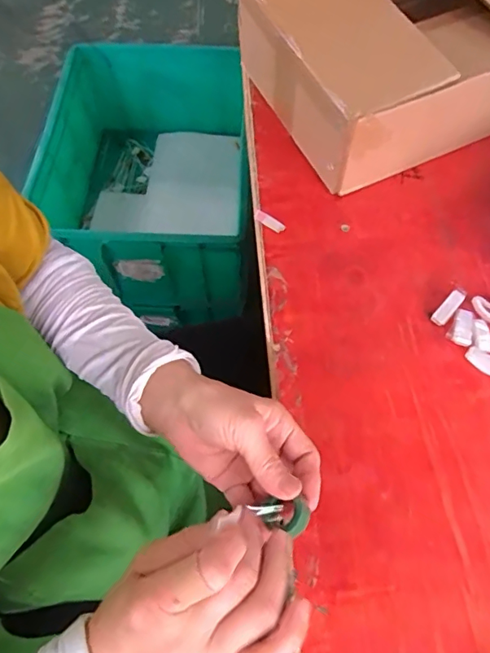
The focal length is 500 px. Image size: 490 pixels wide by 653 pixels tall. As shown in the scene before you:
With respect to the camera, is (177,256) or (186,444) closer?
(186,444)

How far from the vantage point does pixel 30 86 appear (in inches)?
66.70

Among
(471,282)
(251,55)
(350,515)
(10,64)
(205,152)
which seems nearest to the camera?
(350,515)

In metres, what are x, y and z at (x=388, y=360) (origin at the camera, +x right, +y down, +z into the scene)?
(0.136, 0.032, 0.472)

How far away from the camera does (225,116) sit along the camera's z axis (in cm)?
122.7

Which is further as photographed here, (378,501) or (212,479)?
(378,501)

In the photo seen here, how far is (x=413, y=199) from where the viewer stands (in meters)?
0.568

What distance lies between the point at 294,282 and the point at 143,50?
90.0cm

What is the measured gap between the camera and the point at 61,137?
3.638 ft

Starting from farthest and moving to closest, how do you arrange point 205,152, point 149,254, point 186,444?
point 205,152 > point 149,254 > point 186,444

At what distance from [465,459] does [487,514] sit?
0.045m

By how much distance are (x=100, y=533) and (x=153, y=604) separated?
18.9cm

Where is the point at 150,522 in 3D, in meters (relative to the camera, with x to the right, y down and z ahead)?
(-0.085, 0.177, 0.452)

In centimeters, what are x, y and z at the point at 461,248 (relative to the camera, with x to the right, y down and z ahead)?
(23.1, -8.3, 53.3)

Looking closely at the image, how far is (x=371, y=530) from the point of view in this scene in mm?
410

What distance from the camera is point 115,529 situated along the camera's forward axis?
17.08 inches

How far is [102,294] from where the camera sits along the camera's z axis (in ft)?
1.425

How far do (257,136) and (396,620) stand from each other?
511mm

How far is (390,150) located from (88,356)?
0.362 m

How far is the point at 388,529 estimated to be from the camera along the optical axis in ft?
1.341

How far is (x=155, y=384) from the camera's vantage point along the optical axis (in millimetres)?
366

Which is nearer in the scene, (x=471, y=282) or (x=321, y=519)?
(x=321, y=519)

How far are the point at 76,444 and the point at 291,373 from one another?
8.11 inches
